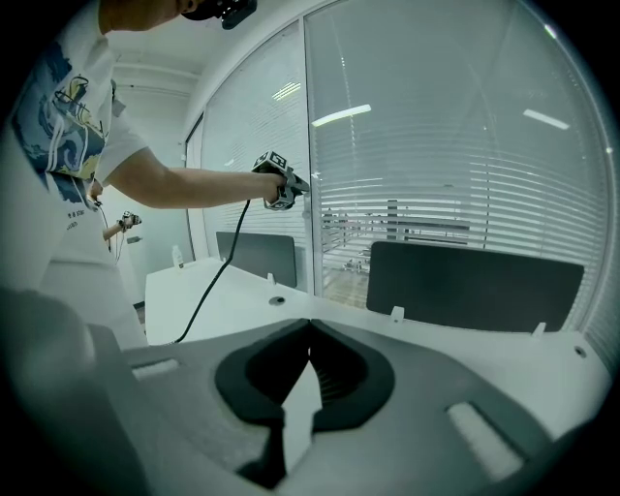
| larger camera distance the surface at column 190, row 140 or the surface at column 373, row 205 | The surface at column 190, row 140. |
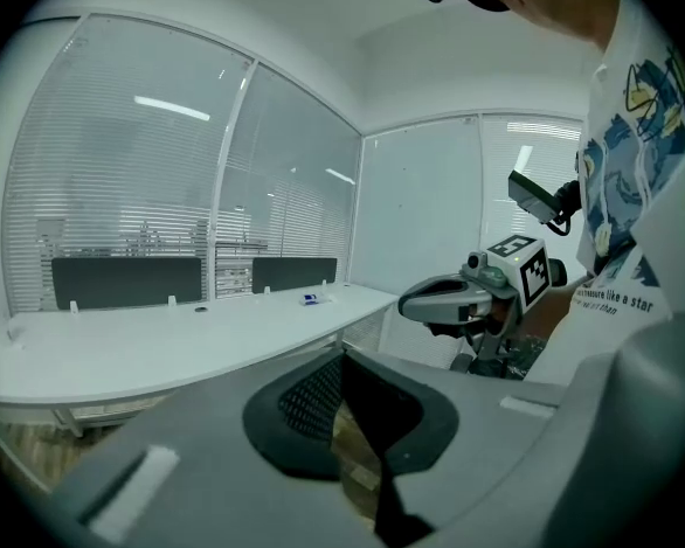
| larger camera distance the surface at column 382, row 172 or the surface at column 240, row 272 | The surface at column 382, row 172. |
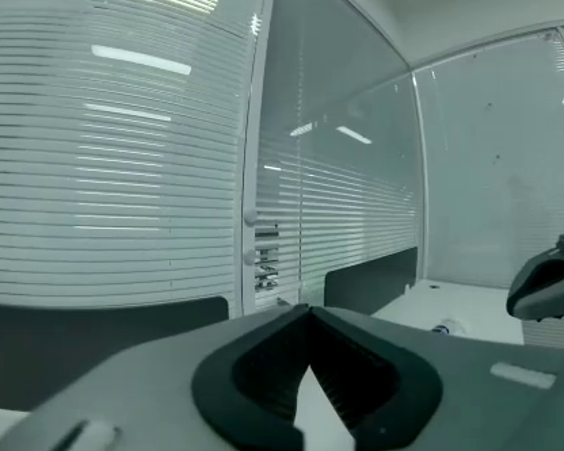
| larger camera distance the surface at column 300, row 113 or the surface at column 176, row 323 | The surface at column 300, row 113. |
